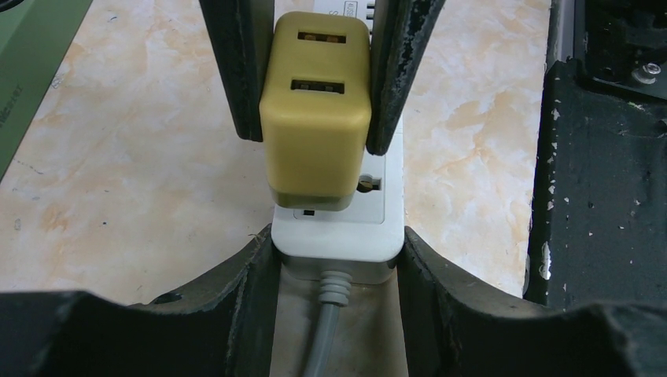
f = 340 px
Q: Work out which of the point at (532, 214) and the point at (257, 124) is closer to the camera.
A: The point at (257, 124) is closer.
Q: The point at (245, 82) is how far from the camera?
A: 72 mm.
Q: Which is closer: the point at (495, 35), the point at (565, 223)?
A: The point at (565, 223) is closest.
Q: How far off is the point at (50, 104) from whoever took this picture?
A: Roughly 180 mm from the viewpoint.
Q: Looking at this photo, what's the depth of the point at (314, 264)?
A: Its depth is about 124 mm.
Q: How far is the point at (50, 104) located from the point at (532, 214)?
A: About 258 mm apart.
